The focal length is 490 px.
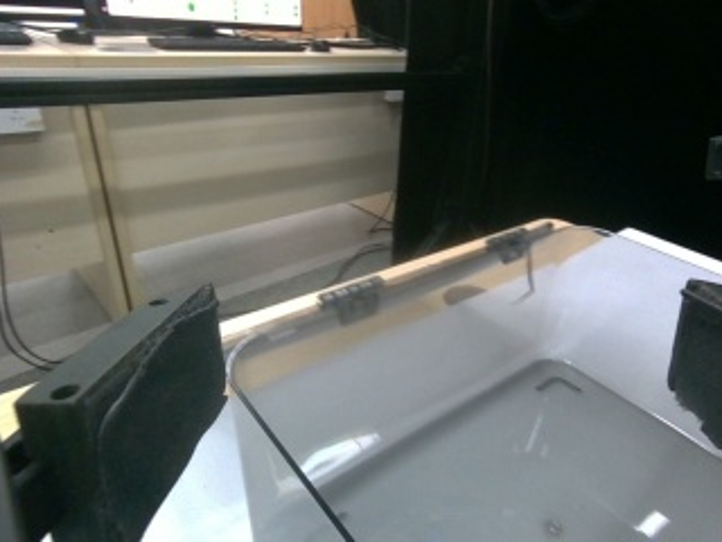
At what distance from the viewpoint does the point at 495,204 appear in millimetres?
1497

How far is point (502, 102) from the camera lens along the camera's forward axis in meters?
1.32

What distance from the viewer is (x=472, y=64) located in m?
1.27

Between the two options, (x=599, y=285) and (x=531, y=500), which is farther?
(x=599, y=285)

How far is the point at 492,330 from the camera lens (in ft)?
0.92

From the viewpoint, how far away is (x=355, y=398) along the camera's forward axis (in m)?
0.23

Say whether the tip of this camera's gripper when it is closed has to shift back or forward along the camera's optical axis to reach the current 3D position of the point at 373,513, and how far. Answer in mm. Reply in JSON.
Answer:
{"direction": "forward", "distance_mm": 111}

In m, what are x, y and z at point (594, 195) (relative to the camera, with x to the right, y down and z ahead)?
(0.639, -0.207, 1.290)

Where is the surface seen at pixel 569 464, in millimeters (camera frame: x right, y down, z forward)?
(110, 101, 248)

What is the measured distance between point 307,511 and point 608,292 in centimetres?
20.6

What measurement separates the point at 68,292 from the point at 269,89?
1038mm

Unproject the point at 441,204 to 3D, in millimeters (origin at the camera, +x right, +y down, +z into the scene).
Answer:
(248, -204, 1488)

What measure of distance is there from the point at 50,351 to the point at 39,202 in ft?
1.43

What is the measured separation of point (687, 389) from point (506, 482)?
17.4 centimetres

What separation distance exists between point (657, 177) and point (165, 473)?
4.382 ft

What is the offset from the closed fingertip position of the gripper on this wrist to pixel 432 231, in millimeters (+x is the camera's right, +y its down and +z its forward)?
(208, -132, 1420)

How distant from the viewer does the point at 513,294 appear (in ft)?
0.90

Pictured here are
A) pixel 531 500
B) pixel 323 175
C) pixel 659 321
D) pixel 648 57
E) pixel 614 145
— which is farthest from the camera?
pixel 323 175

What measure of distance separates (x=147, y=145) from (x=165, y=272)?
22.87 inches

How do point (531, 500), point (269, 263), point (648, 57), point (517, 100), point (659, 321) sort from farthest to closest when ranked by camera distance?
point (269, 263), point (517, 100), point (648, 57), point (659, 321), point (531, 500)

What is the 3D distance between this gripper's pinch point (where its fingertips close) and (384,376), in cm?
13.3

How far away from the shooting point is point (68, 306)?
5.042 feet

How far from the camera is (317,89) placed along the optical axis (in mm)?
1057

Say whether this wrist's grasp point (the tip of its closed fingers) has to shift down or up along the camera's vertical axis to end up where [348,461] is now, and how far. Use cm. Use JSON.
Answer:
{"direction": "down", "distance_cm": 8.8}

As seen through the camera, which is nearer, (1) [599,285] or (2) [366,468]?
(2) [366,468]

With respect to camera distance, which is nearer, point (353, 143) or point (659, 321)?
point (659, 321)

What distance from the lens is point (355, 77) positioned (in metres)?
1.11
